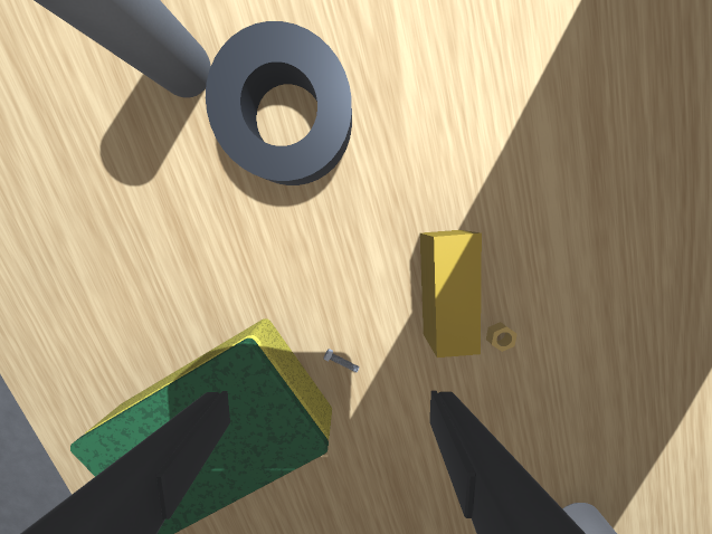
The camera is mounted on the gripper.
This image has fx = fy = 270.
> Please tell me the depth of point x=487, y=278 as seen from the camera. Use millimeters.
I'd estimate 146 mm.
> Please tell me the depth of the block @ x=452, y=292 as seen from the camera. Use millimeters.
I'd estimate 121 mm.
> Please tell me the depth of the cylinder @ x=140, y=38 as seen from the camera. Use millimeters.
I'd estimate 90 mm.
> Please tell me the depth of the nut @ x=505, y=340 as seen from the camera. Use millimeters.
I'd estimate 150 mm.
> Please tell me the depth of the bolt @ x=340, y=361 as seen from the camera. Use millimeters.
I'd estimate 150 mm.
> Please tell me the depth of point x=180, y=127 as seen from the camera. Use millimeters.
I'd estimate 130 mm.
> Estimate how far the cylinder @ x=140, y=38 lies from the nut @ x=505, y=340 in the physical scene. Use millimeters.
My estimate is 205 mm.
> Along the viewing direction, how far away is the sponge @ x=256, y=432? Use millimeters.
It's roughly 128 mm from the lens.
